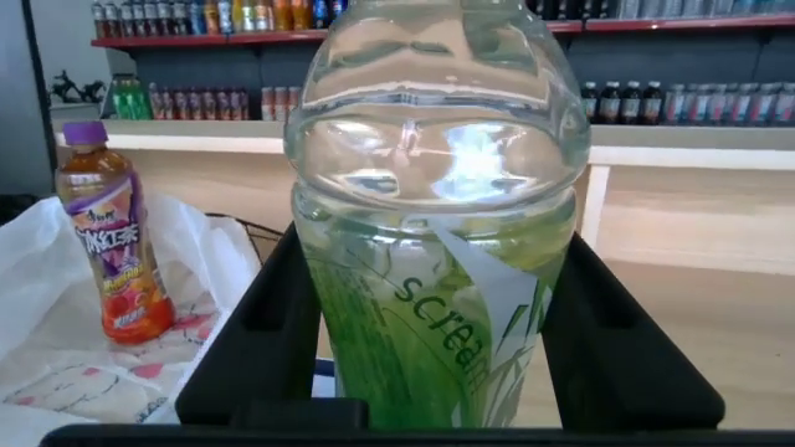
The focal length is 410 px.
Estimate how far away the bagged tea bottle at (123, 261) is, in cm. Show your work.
True size ≈ 21.8 cm
Opposite edges: (77, 123), (150, 341)
Apparent size = √((150 − 77)² + (341 − 123)²) = 230 px
Distance = focal length × true size ÷ apparent size = 410 × 21.8 ÷ 230 = 38.9 cm
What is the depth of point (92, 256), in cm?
37.6
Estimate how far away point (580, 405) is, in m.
0.079
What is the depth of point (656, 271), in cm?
52.4
